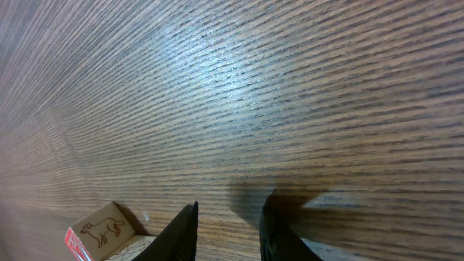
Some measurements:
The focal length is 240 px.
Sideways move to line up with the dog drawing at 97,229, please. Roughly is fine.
85 millimeters left

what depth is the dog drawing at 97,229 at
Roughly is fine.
149 millimeters

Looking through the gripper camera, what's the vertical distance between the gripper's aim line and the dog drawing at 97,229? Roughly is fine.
49 millimeters down

